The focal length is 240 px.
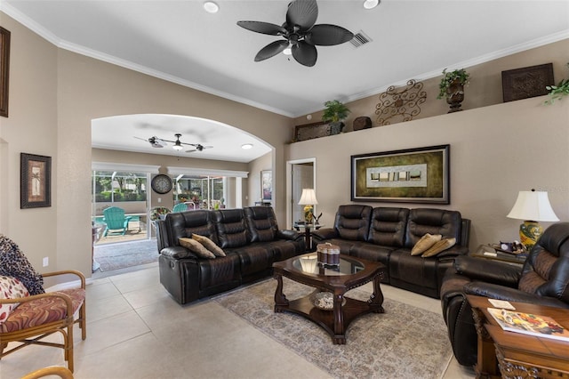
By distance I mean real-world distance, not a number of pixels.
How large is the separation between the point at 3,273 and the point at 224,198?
8579 millimetres

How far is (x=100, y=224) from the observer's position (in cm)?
591

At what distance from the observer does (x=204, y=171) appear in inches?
352

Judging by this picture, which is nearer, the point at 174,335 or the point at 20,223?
the point at 174,335

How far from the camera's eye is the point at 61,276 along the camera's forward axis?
3.27 m

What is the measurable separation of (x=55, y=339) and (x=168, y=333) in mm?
1019

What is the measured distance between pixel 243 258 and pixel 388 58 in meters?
3.75

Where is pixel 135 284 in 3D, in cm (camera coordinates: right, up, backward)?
(-221, -140, -353)

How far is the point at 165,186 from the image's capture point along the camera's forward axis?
801 centimetres

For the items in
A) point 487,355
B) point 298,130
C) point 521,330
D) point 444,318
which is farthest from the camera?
point 298,130

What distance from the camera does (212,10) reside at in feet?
8.80

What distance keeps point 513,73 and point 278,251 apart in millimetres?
4268

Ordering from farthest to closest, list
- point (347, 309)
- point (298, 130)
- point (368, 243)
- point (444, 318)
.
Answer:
point (298, 130)
point (368, 243)
point (347, 309)
point (444, 318)

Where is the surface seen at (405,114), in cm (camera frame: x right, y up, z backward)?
(231, 143, -454)

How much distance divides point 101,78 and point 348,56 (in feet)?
12.3

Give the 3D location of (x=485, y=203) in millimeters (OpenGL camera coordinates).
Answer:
(2949, -202, -3488)

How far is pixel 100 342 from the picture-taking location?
215 centimetres

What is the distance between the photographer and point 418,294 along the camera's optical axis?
316 centimetres

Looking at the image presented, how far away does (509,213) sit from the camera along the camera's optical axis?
2.97 m

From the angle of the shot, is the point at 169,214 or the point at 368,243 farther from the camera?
the point at 368,243

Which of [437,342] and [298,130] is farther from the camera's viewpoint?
[298,130]

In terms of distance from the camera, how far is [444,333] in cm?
226

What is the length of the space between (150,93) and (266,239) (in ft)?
10.5
